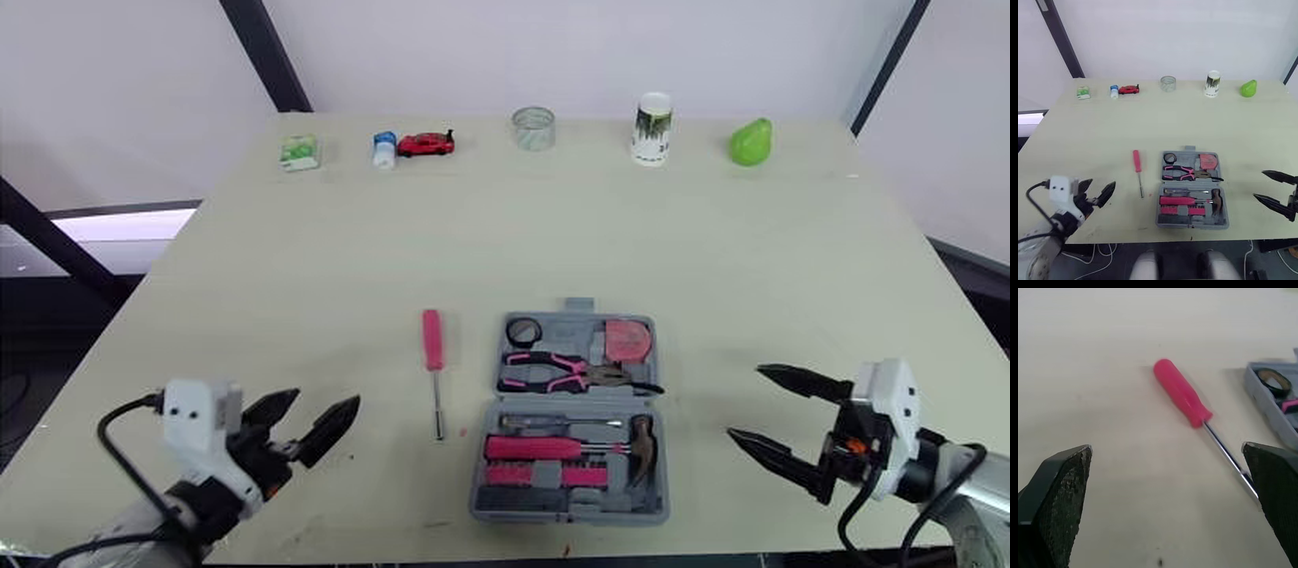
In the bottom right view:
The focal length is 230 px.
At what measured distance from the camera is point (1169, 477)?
163 mm

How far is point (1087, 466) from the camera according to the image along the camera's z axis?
97 mm

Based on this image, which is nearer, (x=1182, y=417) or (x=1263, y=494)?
(x=1263, y=494)

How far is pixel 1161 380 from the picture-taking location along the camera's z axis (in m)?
0.225

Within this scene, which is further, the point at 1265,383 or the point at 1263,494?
the point at 1265,383

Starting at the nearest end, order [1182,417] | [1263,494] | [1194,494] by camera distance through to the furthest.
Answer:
[1263,494]
[1194,494]
[1182,417]

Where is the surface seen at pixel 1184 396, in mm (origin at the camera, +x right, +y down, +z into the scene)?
(24, -28, 208)

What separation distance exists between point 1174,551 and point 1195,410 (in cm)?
11.3

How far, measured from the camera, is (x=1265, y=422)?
22.3 cm

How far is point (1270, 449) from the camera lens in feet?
0.287

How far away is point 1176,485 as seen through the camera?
0.160m

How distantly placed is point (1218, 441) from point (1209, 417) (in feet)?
0.078

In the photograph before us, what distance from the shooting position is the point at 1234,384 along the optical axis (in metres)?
0.249

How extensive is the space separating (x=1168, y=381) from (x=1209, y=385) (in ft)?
0.158

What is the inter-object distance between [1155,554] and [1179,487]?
0.046m

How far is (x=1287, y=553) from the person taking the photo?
0.238ft

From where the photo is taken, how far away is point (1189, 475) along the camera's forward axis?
0.169 metres

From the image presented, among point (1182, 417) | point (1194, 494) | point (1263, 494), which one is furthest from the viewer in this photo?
point (1182, 417)

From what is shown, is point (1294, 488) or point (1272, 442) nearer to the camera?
point (1294, 488)

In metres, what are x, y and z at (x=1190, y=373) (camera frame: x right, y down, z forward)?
(0.035, -0.057, 0.244)

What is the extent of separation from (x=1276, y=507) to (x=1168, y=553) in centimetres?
7.8

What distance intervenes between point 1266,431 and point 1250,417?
0.76 inches

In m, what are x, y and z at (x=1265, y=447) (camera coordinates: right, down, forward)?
(0.043, 0.008, 0.093)
